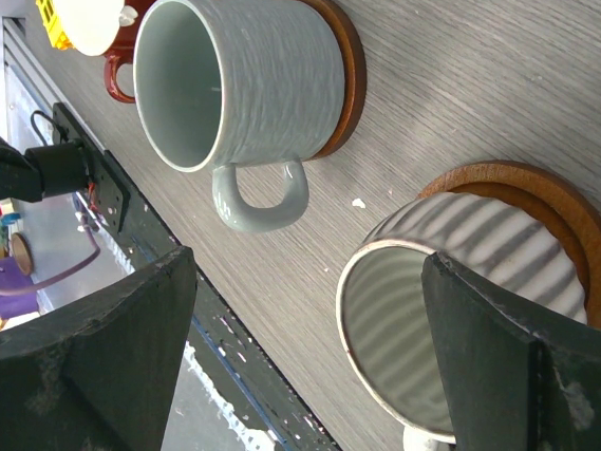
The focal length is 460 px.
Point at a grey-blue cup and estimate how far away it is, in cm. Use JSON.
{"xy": [238, 57], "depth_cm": 21.7}
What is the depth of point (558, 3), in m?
0.20
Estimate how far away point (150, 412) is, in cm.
10.9
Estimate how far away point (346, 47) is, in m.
0.27
